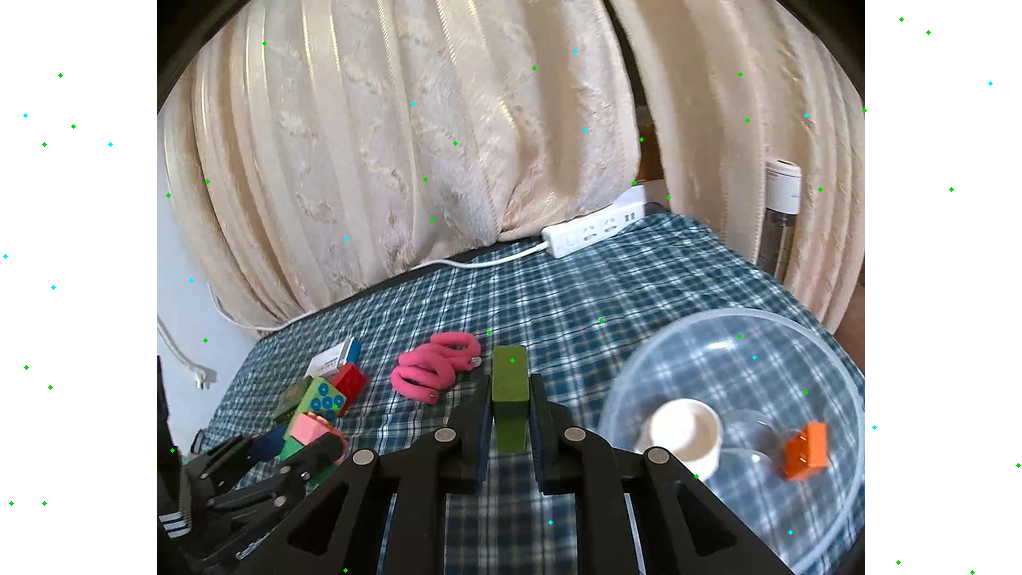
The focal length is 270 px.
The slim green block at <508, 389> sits 10.8 cm from the camera.
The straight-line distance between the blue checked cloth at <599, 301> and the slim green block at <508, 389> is 22.0 cm.
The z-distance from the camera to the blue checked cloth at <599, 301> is 29.9 cm.
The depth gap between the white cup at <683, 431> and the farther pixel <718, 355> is 5.3 cm.
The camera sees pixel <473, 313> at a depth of 35.6 cm.
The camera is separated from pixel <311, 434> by 12.4 cm.
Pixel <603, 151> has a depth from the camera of 30.9 cm.
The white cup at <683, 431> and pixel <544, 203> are 40.3 cm apart.
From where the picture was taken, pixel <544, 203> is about 43.9 cm away.
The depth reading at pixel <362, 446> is 22.3 cm.
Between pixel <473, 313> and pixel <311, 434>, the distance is 25.5 cm.
